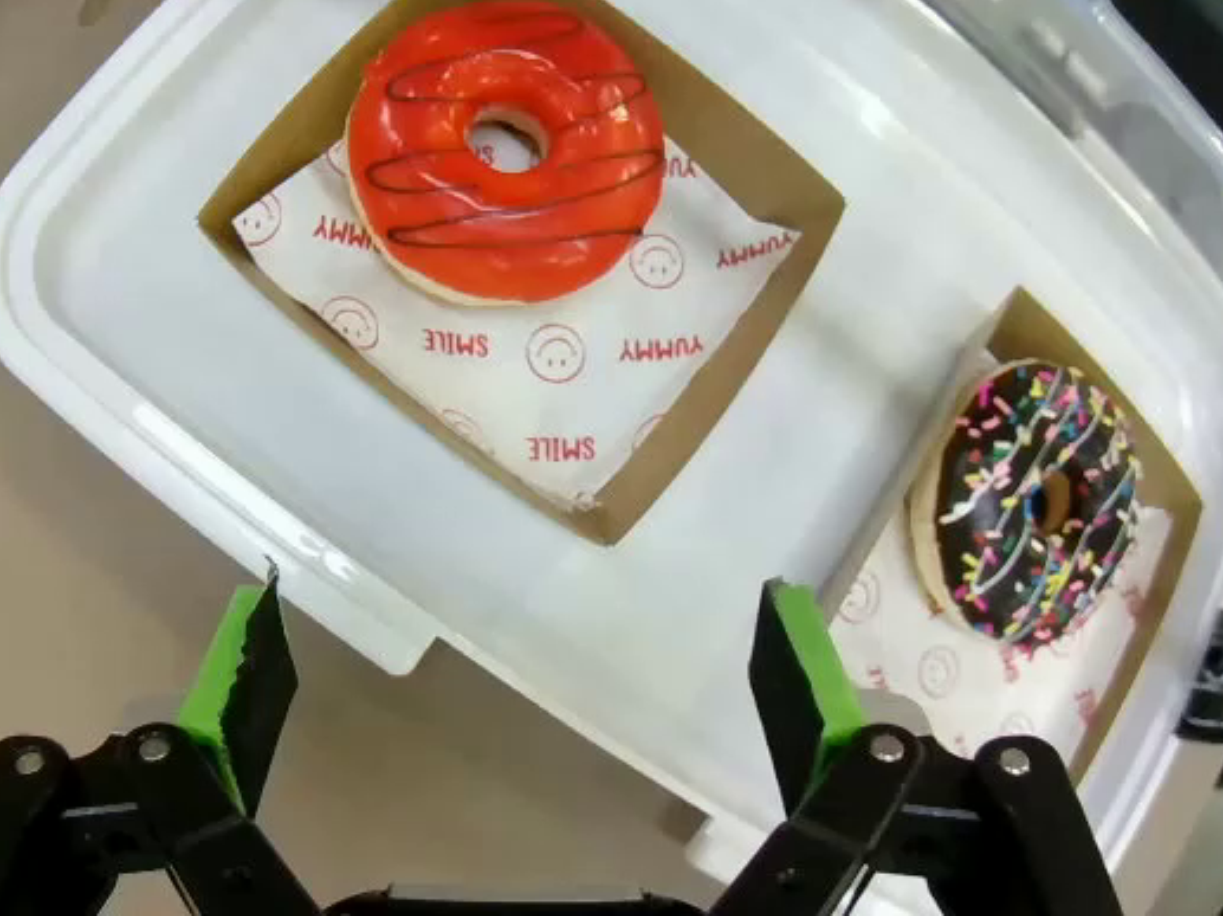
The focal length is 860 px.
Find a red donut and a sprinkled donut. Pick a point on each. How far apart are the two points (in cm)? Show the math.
Red donut: pixel (483, 235), depth ≈ 22.7 cm
Sprinkled donut: pixel (1025, 500), depth ≈ 23.2 cm
Difference across the image ≈ 18.6 cm
Depth difference = 23.2 - 22.7 = 0.5 cm
Distance = √(difference across the image² + depth difference²) = √(18.6² + 0.5²) = 18.6 cm
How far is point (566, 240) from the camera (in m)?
0.230
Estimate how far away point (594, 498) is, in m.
0.250
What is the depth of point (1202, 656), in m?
0.254
